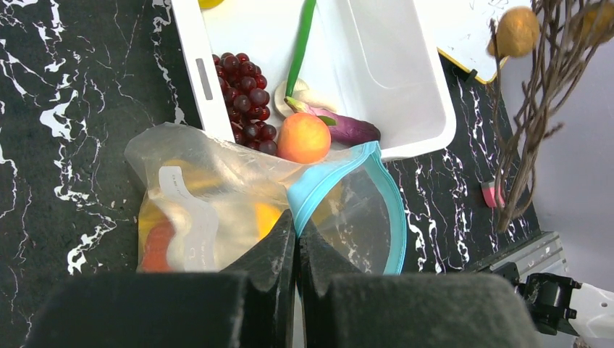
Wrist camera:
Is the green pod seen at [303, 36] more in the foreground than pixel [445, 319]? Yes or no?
No
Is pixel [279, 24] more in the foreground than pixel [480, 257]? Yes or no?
Yes
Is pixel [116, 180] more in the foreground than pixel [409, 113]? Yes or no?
Yes
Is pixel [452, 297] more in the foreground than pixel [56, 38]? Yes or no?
Yes
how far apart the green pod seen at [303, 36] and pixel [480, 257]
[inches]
20.6 inches
